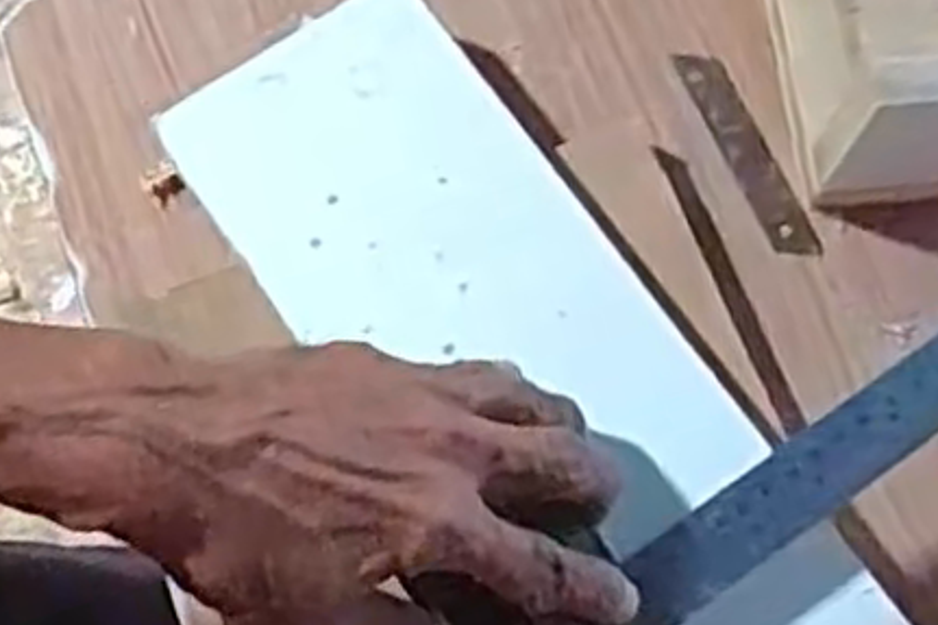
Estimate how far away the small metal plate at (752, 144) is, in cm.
54.7
